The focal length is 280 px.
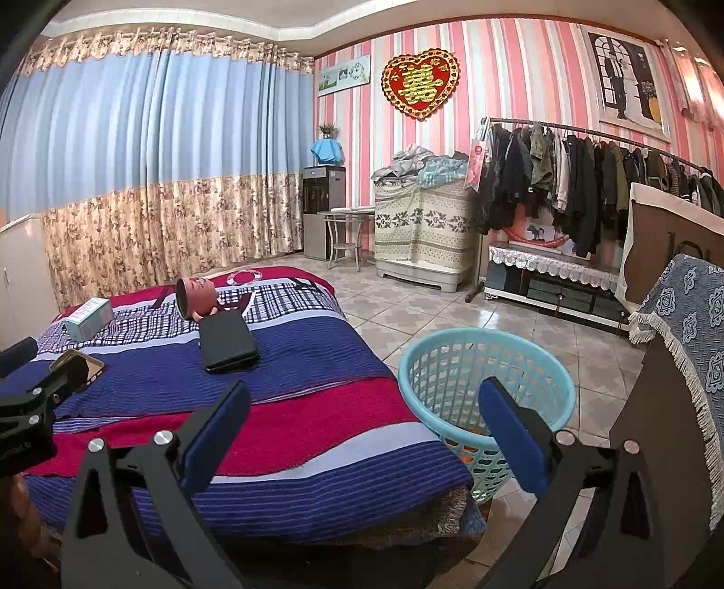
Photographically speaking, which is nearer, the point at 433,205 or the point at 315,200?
the point at 433,205

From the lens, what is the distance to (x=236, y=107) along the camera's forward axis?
6.908ft

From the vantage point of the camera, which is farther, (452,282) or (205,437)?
(452,282)

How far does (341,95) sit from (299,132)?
655mm

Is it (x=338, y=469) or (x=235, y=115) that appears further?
(x=235, y=115)

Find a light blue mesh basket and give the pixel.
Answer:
[484,362]

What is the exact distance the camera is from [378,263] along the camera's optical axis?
2360 mm

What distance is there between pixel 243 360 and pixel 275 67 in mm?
3364

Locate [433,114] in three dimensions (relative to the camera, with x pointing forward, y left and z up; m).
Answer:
(2.089, -0.639, 1.661)

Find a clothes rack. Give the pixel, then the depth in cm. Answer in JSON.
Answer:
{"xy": [588, 181], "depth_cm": 115.7}

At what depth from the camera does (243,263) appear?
8.993 ft

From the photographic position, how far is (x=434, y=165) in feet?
6.00

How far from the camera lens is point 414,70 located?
6.557ft

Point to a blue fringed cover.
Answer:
[688, 317]

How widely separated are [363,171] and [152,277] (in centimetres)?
232.7

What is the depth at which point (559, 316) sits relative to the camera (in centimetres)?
160.7

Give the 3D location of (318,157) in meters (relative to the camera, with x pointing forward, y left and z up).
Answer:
(2.693, 0.479, 1.495)

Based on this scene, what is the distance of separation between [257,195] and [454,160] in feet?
6.41

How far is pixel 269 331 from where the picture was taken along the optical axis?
1.348ft

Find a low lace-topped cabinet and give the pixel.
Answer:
[552, 276]

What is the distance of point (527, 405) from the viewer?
1.230ft
